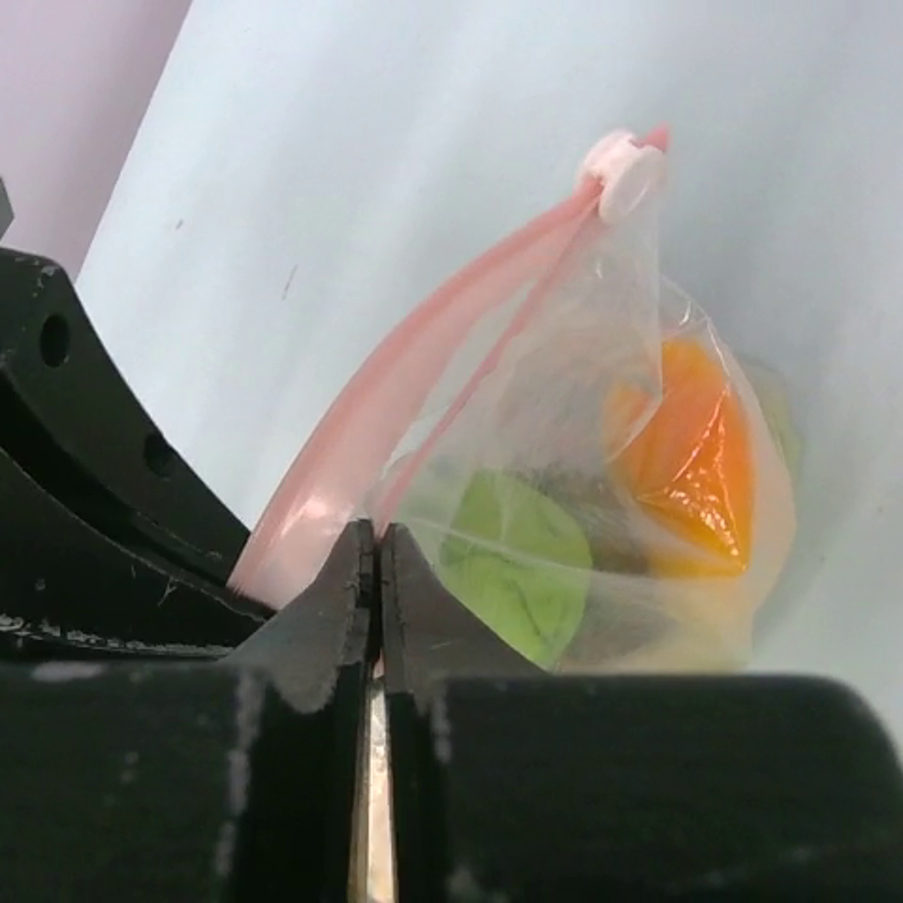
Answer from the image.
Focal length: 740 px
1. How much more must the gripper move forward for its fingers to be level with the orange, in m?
0.128 m
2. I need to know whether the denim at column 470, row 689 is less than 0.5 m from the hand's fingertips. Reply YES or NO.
not visible
